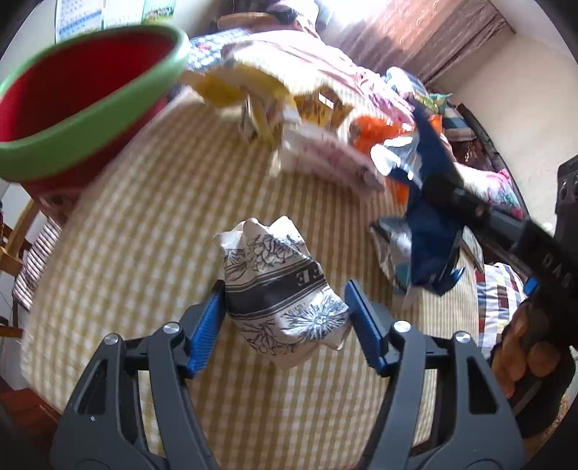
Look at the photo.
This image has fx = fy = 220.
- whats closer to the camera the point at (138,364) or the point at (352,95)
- The point at (138,364)
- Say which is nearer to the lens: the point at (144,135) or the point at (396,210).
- The point at (144,135)
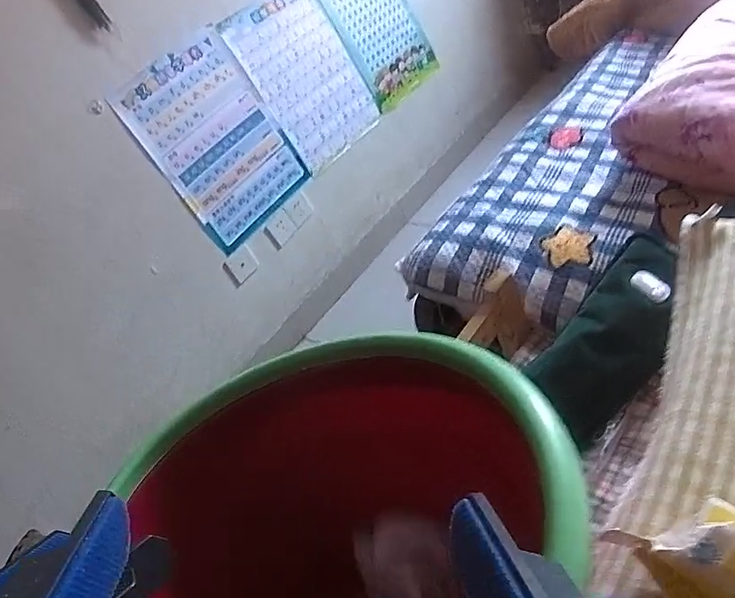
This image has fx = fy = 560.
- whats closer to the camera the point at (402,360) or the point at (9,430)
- The point at (402,360)
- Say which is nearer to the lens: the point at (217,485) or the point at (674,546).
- The point at (674,546)
